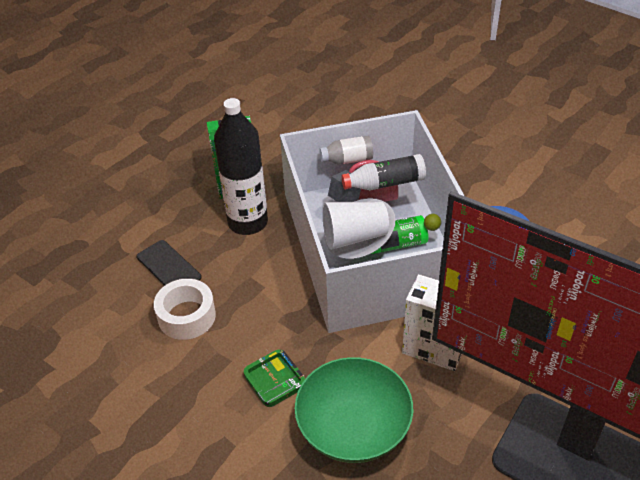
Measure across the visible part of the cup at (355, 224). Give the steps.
Physical span ≈ 7.6 cm
Edges: (354, 202), (356, 242)
Span in pixels = √((356 - 354)² + (242 - 202)²) = 40 px
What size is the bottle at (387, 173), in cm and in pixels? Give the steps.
Physical span ≈ 16.9 cm
Edges: (342, 182), (424, 166)
Span in pixels = √((424 - 342)² + (182 - 166)²) = 84 px
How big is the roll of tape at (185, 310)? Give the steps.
Physical span ≈ 11.9 cm
Edges: (177, 280), (192, 337)
Span in pixels = √((192 - 177)² + (337 - 280)²) = 59 px
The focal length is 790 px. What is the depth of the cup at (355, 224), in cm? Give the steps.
Depth = focal length × physical span / span in pixels = 790 × 7.6 / 40 = 150.1 cm
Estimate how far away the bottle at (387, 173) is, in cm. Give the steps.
Depth = focal length × physical span / span in pixels = 790 × 16.9 / 84 = 158.9 cm
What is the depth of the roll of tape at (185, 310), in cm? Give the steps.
Depth = focal length × physical span / span in pixels = 790 × 11.9 / 59 = 159.3 cm
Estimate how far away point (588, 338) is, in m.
1.092
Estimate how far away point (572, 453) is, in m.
1.298
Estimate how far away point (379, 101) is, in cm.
199.9
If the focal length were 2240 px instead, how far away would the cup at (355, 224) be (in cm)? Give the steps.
Depth = focal length × physical span / span in pixels = 2240 × 7.6 / 40 = 425.6 cm
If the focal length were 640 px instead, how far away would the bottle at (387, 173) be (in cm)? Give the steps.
Depth = focal length × physical span / span in pixels = 640 × 16.9 / 84 = 128.8 cm
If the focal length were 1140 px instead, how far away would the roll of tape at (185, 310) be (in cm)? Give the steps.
Depth = focal length × physical span / span in pixels = 1140 × 11.9 / 59 = 229.9 cm
